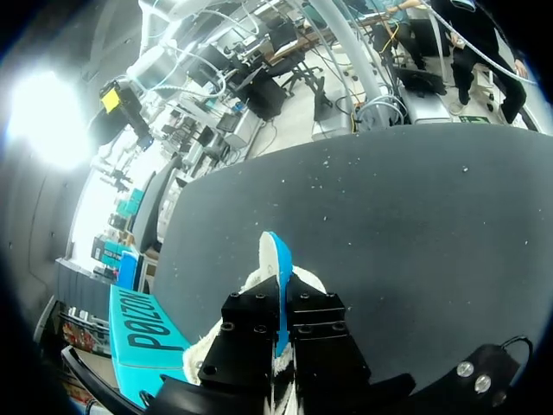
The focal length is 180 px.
### The spot at pixel (190,77) to the black table at (415,224), how far?
(a) 133.5 centimetres
(b) 252.8 centimetres
b

### The spot at pixel (374,234) to the spot at pixel (184,222), how far?
(a) 45.5 centimetres
(b) 15.4 centimetres
(c) 78.3 centimetres
(d) 26.5 centimetres
a

### The spot at pixel (313,188) to the spot at pixel (314,296), how far?
(a) 29.9 centimetres
(b) 15.6 centimetres
b

### The spot at pixel (358,300) to the spot at pixel (167,310), how far?
(a) 150.7 centimetres
(b) 275.2 centimetres
(c) 45.2 centimetres
(d) 82.5 centimetres
c

